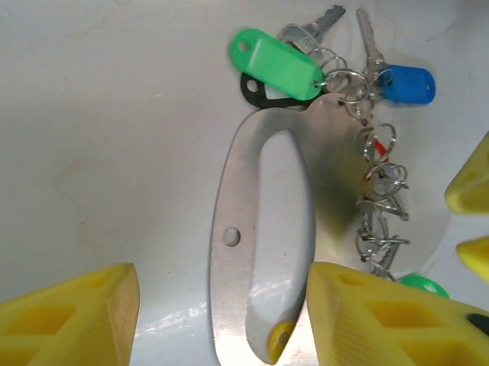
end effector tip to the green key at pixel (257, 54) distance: 10.7 centimetres
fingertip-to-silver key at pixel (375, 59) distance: 16.4 centimetres
